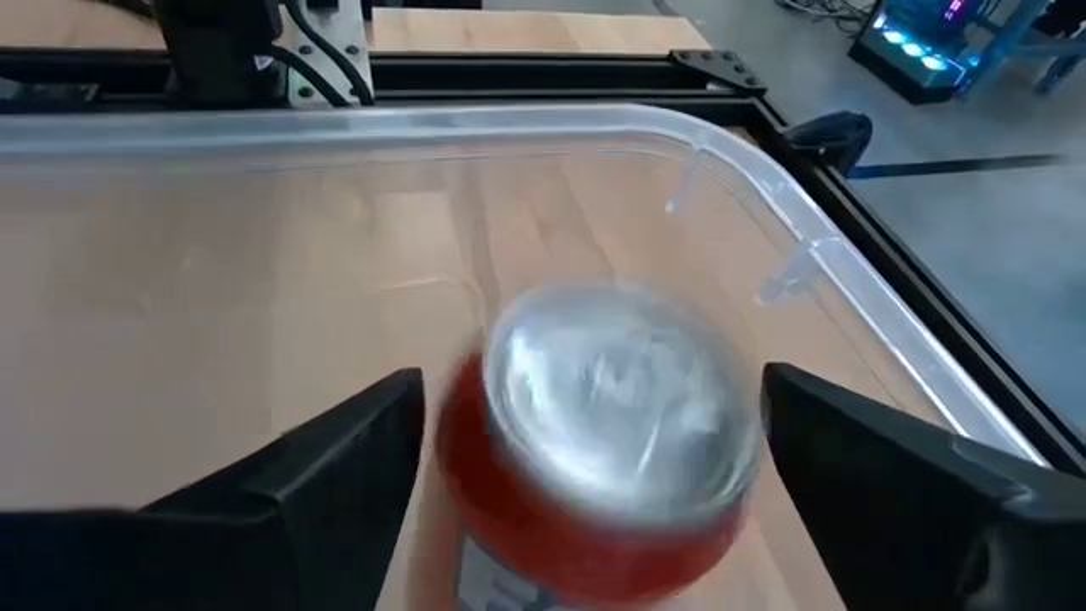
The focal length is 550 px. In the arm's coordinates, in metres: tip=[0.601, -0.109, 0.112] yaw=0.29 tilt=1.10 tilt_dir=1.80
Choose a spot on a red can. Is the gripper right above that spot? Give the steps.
Red can: at (593, 450)
Going straight down, the gripper lands at: (593, 398)
Gap right in the image ≈ -0.004 m
Gap up in the image ≈ -0.019 m
Image right, in the arm's axes = (cos(yaw), sin(yaw)) = (cos(0.29), sin(0.29)) = (0.958, 0.286)
Image up, in the arm's axes = (-sin(yaw), cos(yaw)) = (-0.286, 0.958)
Move = gap right × image right + gap up × image up = -0.004 × (0.958, 0.286) + (-0.019) × (-0.286, 0.958) = (0.002, -0.019) m
Target = tip + move = (0.601, -0.109) + (0.002, -0.019) = (0.603, -0.128) m
Length of the move = √(0.002² + (-0.019)²) = 0.019 m
Lined up (within 0.02 m)? 0.019 < 0.02, so yes
